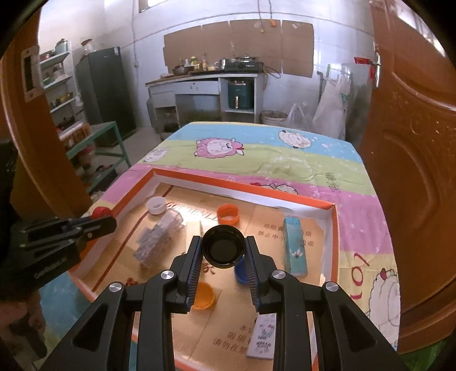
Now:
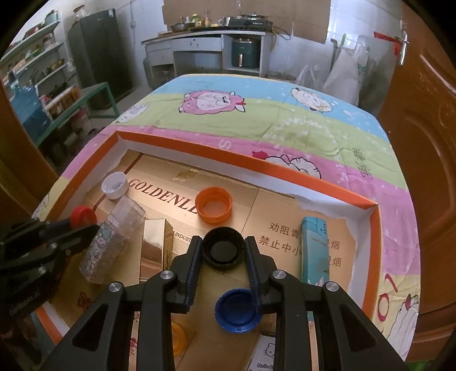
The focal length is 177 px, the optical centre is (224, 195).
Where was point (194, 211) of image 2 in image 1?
[215, 219]
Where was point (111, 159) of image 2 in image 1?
[148, 188]
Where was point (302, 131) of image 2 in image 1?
[285, 166]
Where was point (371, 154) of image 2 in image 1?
[341, 175]
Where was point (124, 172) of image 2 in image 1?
[163, 197]
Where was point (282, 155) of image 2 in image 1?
[270, 184]
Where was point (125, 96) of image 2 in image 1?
[130, 135]
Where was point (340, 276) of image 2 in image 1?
[314, 252]
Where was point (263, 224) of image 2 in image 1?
[260, 225]
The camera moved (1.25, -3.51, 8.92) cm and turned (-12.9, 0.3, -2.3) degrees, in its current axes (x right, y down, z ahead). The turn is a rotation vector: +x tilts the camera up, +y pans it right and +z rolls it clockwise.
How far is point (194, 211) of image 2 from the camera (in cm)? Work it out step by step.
In image 1: (215, 219)
Lens distortion: small
Corrected for the turn = (215, 219) rotated by (12.9, -0.3, 2.3) degrees = (214, 179)
Shift in y = 179 − 211 = -32 px
Pixels from centre = 179 − 195 = -16 px
Depth = (focal length × move down − pixels from centre × move ahead) ÷ shift = (177 × (-3.51) − (-16) × 8.92) ÷ (-32) = (-621.27 − (-142.72)) ÷ (-32) = -478.55 ÷ (-32) = 15.0 cm
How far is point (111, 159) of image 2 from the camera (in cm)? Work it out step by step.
In image 1: (148, 188)
Lens distortion: too large to triangulate
Depth by eye ≈ 18.7 cm
